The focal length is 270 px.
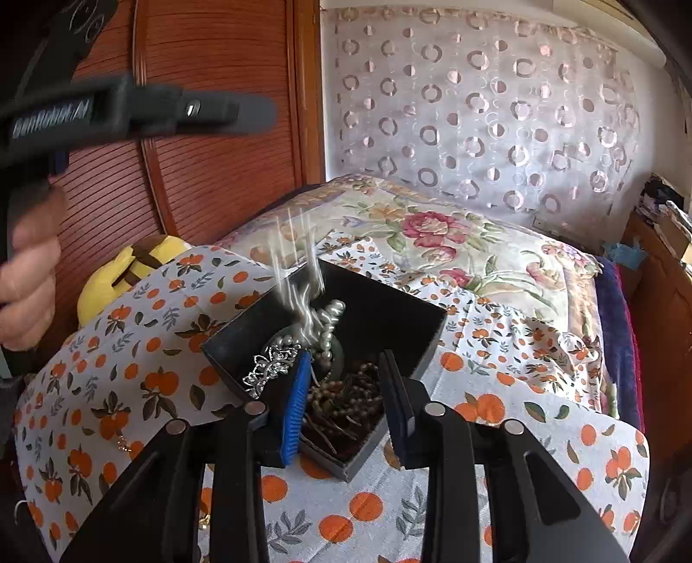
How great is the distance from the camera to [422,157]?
171.5 cm

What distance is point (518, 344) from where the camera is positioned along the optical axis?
1.697 feet

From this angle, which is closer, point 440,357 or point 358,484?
point 358,484

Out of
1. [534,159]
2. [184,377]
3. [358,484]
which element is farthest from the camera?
[534,159]

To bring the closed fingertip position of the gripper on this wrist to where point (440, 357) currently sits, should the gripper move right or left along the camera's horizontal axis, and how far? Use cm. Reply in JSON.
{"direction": "right", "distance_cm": 8.2}

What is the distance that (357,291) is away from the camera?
218 mm

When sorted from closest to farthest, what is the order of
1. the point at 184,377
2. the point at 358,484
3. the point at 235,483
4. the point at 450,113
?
the point at 235,483
the point at 358,484
the point at 184,377
the point at 450,113

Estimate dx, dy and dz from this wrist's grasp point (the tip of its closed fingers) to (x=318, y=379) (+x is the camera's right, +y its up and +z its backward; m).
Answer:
(-0.021, -0.028, -0.062)

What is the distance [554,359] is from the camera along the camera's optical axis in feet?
1.49

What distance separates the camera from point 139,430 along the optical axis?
15.8 centimetres

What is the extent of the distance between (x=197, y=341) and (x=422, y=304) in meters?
0.22

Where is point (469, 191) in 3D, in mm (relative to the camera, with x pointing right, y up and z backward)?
(900, 726, -1669)

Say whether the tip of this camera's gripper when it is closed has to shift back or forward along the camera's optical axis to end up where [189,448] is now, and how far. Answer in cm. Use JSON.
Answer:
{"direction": "back", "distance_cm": 7.3}

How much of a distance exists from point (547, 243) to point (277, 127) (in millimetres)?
1273

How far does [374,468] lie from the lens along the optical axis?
0.490ft

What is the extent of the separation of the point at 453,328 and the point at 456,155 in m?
1.53

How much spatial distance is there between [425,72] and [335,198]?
125.6 cm

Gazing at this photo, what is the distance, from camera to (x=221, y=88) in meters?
0.67

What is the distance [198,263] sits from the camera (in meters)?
0.35

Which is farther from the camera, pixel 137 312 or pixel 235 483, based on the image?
pixel 137 312

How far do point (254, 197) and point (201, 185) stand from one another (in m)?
0.28

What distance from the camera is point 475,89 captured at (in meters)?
1.20

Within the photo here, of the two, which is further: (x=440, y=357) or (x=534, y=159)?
(x=534, y=159)

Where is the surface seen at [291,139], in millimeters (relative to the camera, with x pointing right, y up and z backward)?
(-250, 713, -1085)

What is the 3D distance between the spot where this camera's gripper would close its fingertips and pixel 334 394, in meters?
0.06

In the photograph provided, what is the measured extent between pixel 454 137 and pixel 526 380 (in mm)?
1696

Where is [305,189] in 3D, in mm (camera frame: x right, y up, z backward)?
(-193, 506, -1238)
